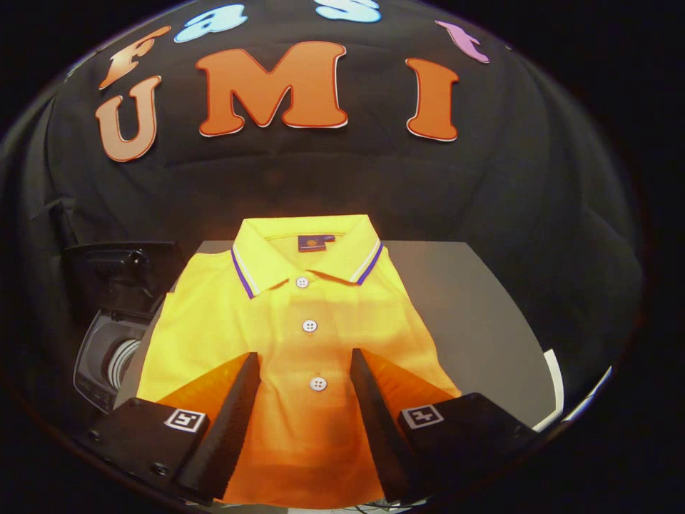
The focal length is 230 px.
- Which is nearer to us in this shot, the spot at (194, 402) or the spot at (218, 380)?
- It's the spot at (194, 402).
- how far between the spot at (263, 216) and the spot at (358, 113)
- 42.6 centimetres
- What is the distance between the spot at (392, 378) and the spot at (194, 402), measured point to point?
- I get 10.0 centimetres.
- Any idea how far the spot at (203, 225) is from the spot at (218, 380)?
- It's about 66.6 centimetres.
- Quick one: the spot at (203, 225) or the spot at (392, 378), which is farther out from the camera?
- The spot at (203, 225) is deeper.
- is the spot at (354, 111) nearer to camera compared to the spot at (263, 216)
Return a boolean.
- True
